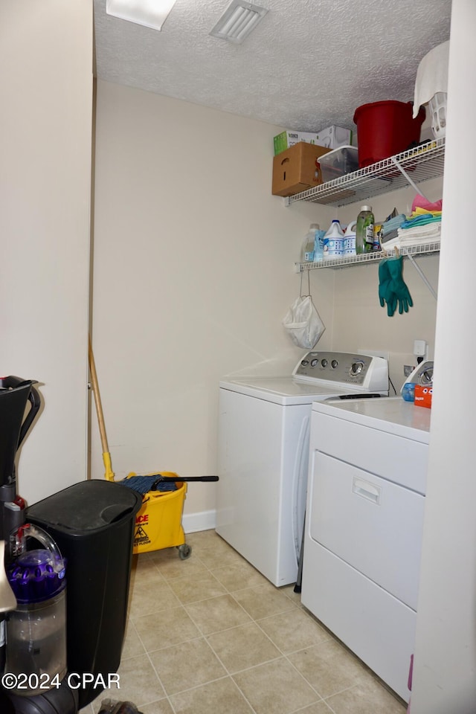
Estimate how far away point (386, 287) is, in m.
2.287
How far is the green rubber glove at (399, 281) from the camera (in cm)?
221.9
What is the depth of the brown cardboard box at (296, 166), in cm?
251.6
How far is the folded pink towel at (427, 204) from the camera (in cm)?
197.9
